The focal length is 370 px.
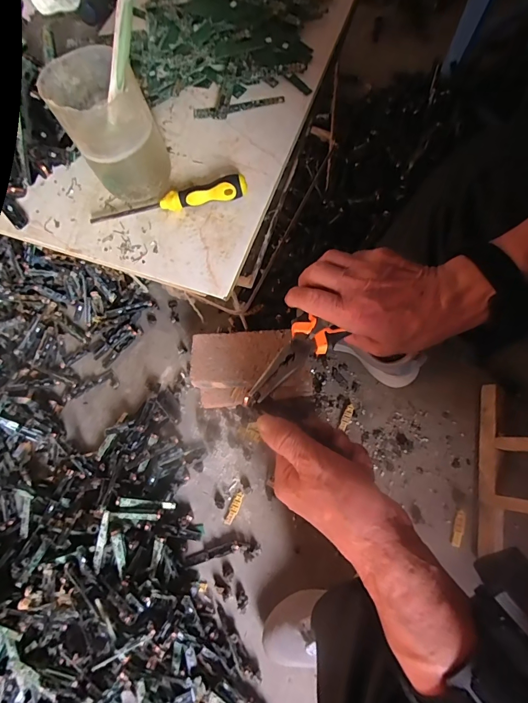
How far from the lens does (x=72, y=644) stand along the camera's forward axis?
60.5cm

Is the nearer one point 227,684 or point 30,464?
point 227,684

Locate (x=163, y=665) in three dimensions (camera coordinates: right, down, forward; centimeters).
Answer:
(-15.7, 49.3, 58.5)

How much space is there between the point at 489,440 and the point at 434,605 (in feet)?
1.802

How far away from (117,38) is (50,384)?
0.683 metres

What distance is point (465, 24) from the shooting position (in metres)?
0.608

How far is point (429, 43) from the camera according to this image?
0.877 meters

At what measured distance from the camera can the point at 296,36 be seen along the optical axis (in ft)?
1.365

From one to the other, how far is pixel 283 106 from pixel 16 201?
0.302 meters

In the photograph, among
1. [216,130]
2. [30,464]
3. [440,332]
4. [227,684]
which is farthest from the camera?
[30,464]

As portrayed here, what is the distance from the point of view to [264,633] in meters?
0.589

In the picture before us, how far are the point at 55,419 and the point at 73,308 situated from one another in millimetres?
245

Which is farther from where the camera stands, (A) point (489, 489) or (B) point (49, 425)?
(B) point (49, 425)

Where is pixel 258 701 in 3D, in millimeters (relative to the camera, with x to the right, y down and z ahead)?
(-9, 555, 590)

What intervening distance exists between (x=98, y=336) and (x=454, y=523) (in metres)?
0.781

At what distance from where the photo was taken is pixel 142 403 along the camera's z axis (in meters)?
0.768

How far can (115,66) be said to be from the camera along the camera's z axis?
29.2 centimetres

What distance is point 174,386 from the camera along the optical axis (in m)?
0.773

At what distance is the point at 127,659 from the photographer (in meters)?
0.578

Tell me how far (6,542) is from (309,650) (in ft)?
1.836

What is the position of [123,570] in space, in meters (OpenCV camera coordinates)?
(-0.234, 0.366, 0.623)

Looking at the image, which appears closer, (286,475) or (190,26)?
(286,475)

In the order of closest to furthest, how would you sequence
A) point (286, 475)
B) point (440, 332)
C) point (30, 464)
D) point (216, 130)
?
point (286, 475) < point (440, 332) < point (216, 130) < point (30, 464)
